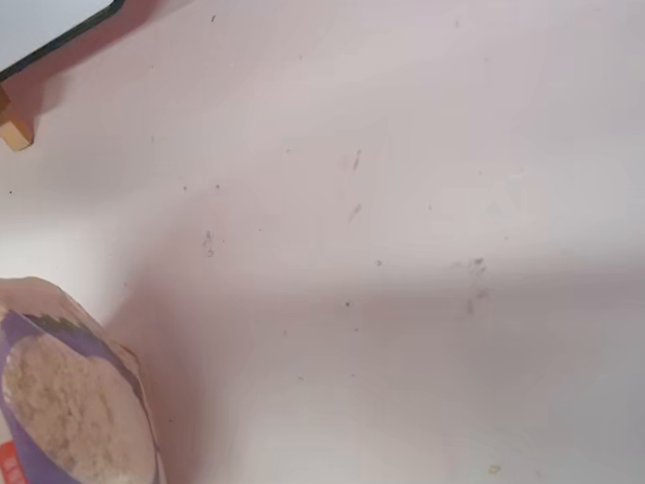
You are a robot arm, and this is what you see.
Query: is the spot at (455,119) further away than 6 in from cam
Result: Yes
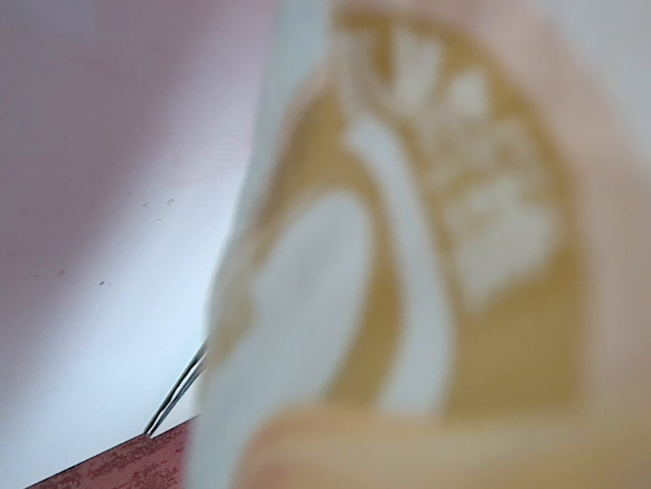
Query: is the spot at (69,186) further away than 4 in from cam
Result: Yes
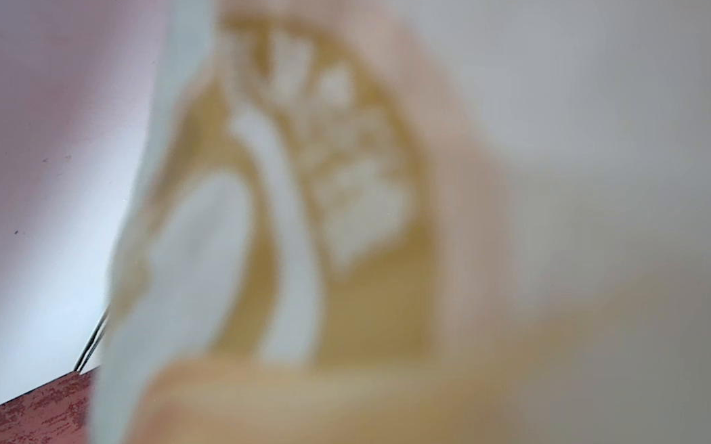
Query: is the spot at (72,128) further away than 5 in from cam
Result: Yes
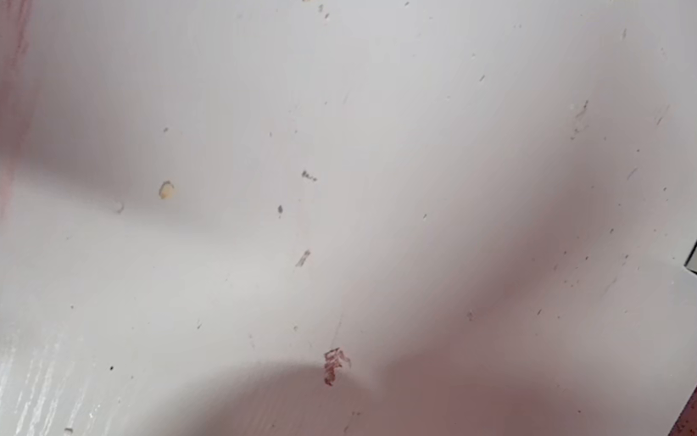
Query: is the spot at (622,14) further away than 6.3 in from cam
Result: Yes
